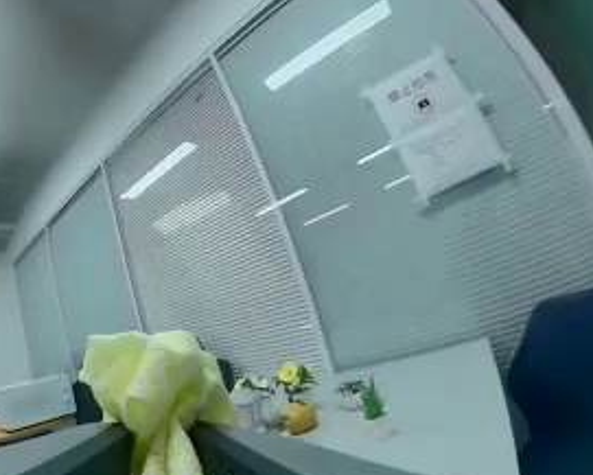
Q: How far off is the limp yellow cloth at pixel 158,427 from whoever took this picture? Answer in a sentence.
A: The distance between the lens and the limp yellow cloth at pixel 158,427 is 9.1 centimeters.
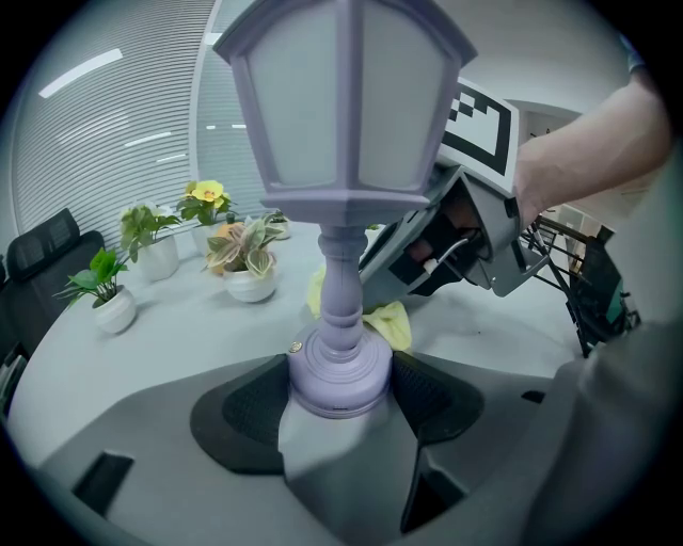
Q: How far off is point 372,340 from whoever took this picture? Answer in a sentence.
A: The distance between the lens and point 372,340 is 9.4 centimeters.
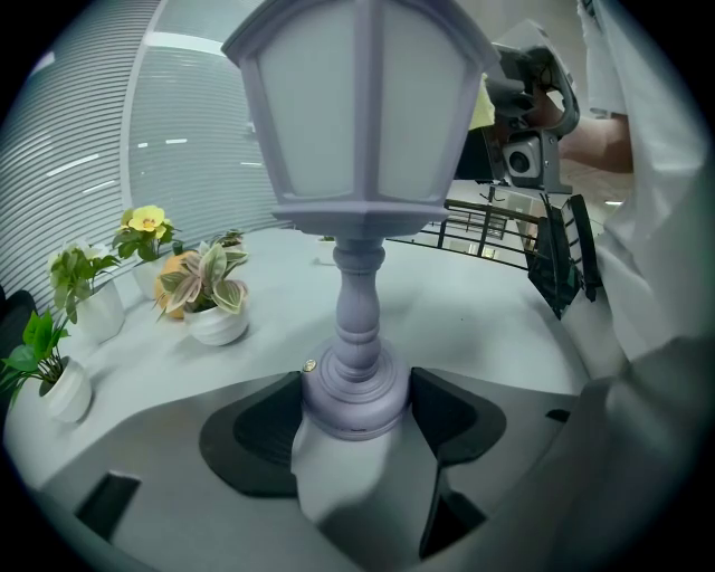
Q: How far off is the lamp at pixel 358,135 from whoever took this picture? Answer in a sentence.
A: The distance between the lens and the lamp at pixel 358,135 is 2.9 centimeters.
